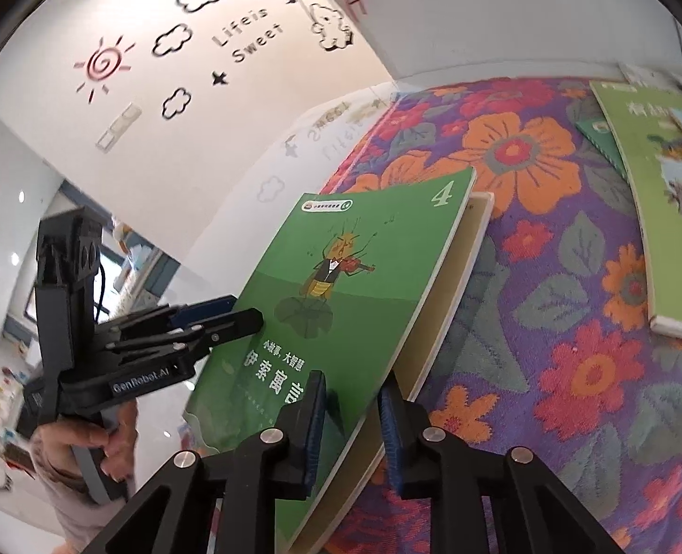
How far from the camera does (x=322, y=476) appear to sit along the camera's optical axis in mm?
105

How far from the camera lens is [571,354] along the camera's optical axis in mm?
85

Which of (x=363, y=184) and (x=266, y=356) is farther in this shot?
(x=363, y=184)

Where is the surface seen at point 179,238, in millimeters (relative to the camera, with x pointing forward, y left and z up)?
(1252, 786, 205)

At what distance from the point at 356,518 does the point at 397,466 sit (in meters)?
0.065

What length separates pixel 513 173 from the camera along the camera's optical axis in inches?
5.98

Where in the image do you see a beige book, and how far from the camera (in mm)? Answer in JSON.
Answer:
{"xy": [454, 274], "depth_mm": 133}

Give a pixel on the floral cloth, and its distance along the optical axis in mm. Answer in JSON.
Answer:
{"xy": [557, 373], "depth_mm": 85}

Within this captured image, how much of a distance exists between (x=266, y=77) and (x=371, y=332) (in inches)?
66.33

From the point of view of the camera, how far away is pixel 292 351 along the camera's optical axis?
0.158m

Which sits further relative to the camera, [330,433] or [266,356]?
[266,356]

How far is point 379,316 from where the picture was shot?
0.132 m

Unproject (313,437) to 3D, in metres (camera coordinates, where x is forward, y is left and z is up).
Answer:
(0.077, 0.009, -0.048)

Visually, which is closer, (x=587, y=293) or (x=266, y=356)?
(x=587, y=293)

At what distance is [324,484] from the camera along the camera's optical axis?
10.3cm

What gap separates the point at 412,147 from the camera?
0.231 meters

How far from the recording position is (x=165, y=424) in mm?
242

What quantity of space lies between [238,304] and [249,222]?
0.192 metres

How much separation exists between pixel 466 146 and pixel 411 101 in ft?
0.486
